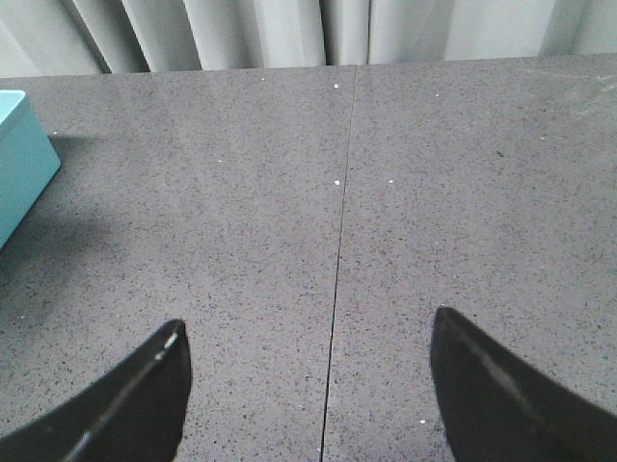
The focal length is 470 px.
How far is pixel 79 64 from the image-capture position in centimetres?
72.5

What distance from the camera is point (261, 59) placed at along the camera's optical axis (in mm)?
698

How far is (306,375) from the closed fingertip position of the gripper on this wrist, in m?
0.285

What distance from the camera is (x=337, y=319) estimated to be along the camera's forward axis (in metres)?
0.415

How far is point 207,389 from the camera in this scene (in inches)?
15.29

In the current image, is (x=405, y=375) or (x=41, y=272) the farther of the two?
(x=41, y=272)

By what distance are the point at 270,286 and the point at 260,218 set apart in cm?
8.6

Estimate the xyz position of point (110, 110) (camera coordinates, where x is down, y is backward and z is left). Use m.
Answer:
(-0.152, -0.660, 0.269)

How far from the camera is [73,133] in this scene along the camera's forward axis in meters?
0.637

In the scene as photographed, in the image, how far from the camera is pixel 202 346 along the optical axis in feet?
1.355

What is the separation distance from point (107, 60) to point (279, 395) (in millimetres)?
581

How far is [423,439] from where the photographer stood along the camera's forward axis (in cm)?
34.5

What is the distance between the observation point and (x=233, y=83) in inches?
26.35

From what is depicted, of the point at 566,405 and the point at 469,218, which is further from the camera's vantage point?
the point at 469,218

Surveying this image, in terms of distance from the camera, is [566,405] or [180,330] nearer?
[566,405]

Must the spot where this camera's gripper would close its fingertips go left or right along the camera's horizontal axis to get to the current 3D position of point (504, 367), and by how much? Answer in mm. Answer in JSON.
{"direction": "right", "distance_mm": 32}

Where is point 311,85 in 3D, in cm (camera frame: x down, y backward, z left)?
(-18.3, -64.5, -0.9)

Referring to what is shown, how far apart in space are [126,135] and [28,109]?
0.392 ft

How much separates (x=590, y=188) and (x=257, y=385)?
37.3 cm

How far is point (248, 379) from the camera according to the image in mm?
390

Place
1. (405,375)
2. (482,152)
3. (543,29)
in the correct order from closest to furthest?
(405,375)
(482,152)
(543,29)

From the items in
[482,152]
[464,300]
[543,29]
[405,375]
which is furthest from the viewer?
[543,29]

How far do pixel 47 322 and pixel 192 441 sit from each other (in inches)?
7.50

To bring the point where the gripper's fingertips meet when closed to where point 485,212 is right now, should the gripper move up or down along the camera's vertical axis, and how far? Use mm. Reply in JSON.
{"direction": "up", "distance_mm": 39}

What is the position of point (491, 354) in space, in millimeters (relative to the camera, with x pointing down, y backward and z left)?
(25, -89, -35)

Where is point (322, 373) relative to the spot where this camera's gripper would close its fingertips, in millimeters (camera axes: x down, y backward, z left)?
(93, -269, -11)

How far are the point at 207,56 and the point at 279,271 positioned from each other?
1.284ft
